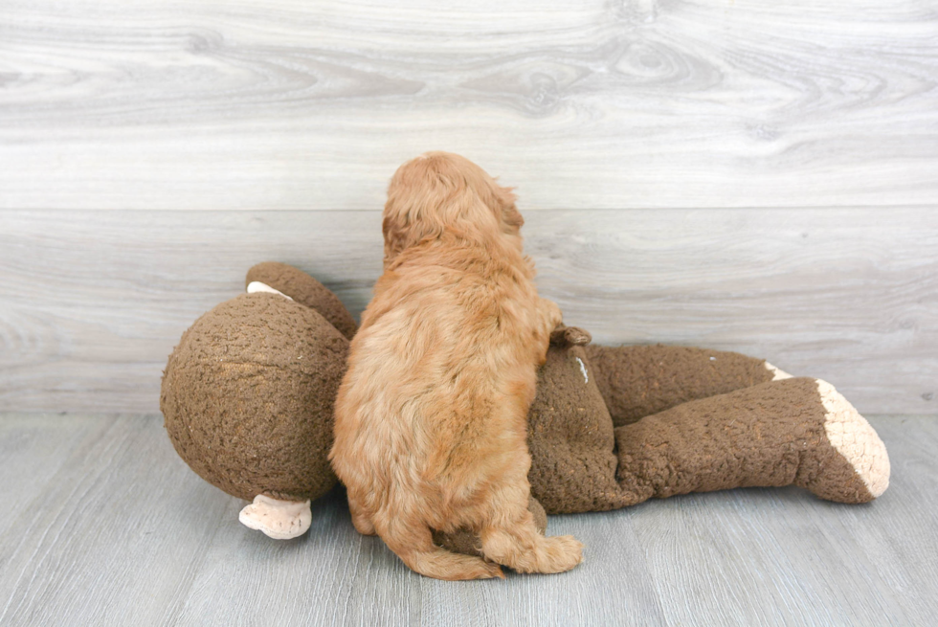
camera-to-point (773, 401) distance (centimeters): 63.5
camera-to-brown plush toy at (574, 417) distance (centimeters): 61.9
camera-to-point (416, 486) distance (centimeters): 52.6
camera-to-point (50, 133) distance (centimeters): 68.8
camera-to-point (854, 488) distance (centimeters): 61.4
